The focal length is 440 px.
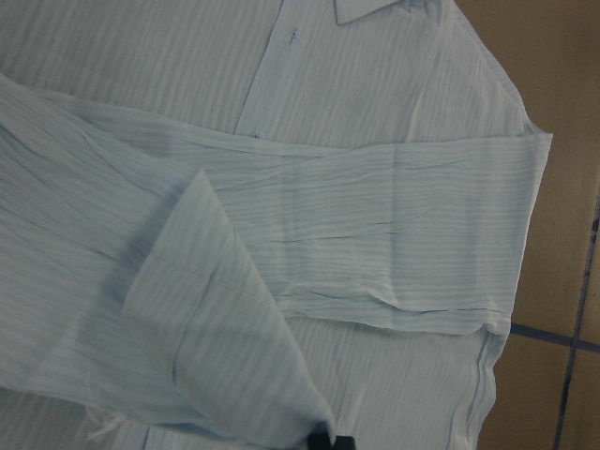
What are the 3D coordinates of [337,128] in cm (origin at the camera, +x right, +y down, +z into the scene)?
(2.6, -7.0, 30.9)

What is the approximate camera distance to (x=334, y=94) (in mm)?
308

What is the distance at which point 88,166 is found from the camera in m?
0.228

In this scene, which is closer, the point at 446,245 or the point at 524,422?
the point at 446,245

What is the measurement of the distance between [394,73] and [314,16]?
3.00 inches

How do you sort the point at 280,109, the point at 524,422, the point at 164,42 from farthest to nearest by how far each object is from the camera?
the point at 524,422, the point at 280,109, the point at 164,42

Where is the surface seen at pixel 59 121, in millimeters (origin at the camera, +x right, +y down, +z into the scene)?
(-124, -55, 224)

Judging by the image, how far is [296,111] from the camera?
29.3 cm

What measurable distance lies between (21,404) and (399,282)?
0.824ft

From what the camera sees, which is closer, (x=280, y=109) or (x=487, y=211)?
(x=280, y=109)

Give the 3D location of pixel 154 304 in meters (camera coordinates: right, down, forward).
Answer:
(-0.069, 0.036, 0.206)

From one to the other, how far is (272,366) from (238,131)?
15.1 cm

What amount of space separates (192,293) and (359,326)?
0.502 ft

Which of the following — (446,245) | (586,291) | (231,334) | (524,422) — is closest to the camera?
(231,334)

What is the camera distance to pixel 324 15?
30.3 centimetres

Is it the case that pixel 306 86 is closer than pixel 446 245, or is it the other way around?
pixel 306 86

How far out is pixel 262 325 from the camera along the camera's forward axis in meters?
0.189

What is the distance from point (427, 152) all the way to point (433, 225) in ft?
0.195

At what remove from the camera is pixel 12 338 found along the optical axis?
8.33 inches

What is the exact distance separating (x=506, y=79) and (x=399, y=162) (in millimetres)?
153

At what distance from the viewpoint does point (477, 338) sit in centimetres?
38.0

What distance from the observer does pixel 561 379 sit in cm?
45.0

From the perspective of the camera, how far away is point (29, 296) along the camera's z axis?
0.712 ft
